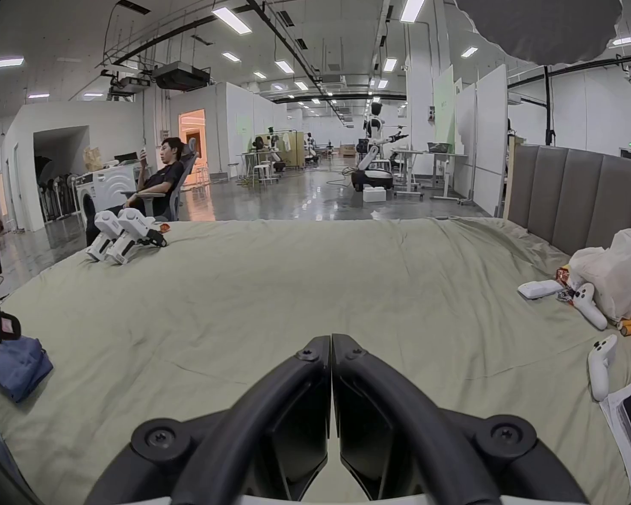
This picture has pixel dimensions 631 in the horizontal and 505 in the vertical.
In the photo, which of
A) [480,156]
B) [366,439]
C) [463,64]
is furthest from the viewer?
[463,64]

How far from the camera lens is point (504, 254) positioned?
57.1cm

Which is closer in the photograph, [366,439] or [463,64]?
[366,439]

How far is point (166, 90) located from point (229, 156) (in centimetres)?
326.8

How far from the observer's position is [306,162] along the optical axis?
665.1 centimetres

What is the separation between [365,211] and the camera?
293.0 centimetres

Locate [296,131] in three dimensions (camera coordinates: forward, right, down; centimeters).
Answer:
(644.7, -60.2, -349.4)

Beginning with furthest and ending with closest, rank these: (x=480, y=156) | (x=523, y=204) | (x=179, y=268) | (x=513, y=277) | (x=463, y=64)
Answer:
(x=463, y=64) > (x=480, y=156) > (x=523, y=204) > (x=179, y=268) > (x=513, y=277)

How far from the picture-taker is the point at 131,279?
582mm

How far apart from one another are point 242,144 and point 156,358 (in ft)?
23.190

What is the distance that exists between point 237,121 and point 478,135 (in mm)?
6053

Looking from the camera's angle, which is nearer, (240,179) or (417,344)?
(417,344)

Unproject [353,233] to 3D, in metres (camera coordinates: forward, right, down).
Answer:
(0.832, 0.131, -0.065)

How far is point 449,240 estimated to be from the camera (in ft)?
2.322

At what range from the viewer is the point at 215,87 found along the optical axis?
5451 millimetres

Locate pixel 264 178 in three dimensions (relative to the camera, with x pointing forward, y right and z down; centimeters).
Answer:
(538.0, -119.3, -170.0)

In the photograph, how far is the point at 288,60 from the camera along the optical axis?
5714 mm

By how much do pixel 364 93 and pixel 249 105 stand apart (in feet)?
11.221

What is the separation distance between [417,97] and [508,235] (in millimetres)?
5387

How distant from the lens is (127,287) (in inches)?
21.26

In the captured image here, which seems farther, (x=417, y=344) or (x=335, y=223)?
(x=335, y=223)

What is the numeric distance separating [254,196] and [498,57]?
745.8 cm

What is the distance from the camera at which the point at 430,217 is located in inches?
100.55
